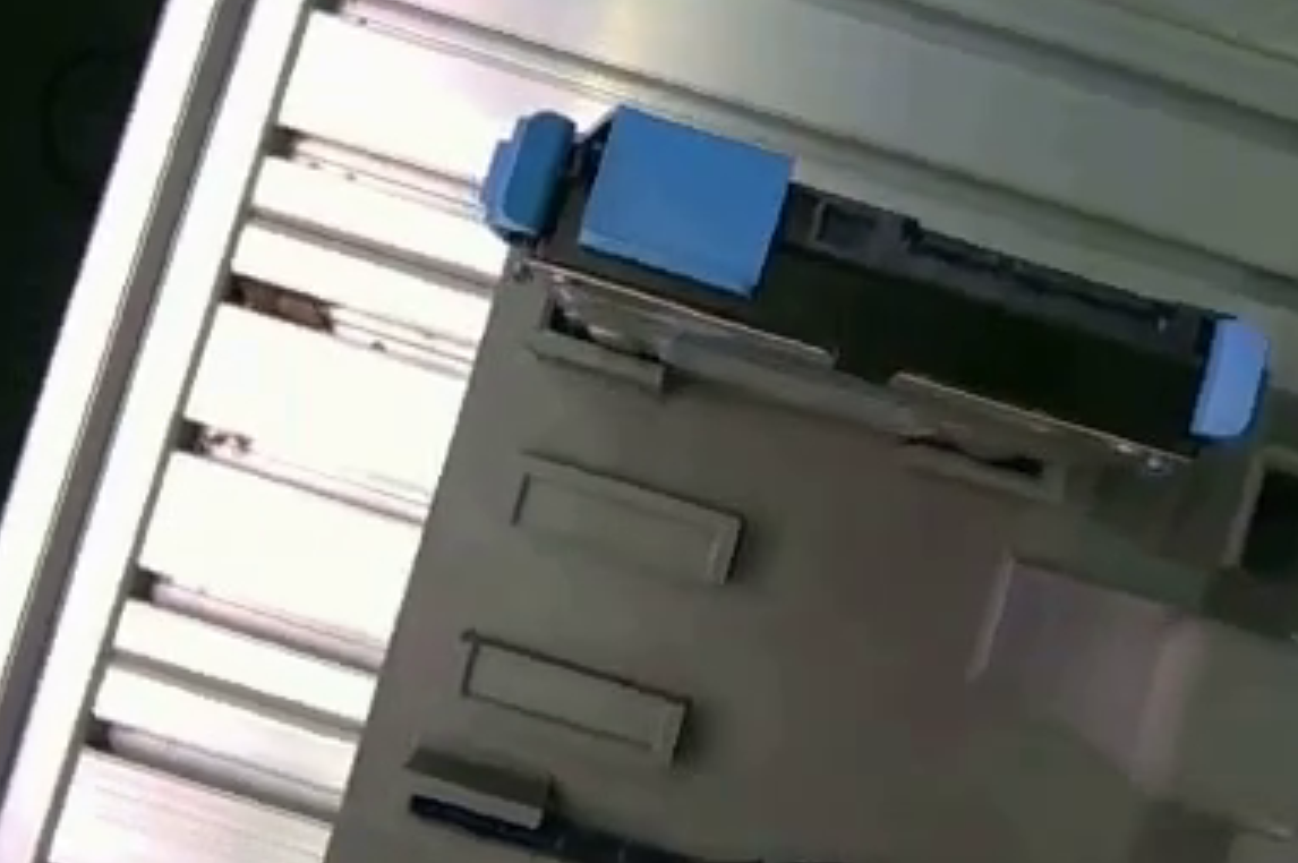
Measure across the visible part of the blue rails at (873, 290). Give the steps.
True span ≈ 2.3 cm
Edges: (846, 371), (899, 217)
Span in the image = √((899 - 846)² + (371 - 217)²) = 163 px
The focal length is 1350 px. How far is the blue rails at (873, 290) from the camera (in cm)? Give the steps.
Distance = focal length × true span / span in the image = 1350 × 2.3 / 163 = 19.0 cm
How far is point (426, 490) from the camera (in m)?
0.347
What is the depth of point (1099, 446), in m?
0.205
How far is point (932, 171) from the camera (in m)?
0.350
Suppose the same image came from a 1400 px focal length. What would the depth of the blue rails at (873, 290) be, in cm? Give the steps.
Distance = focal length × true span / span in the image = 1400 × 2.3 / 163 = 19.8 cm
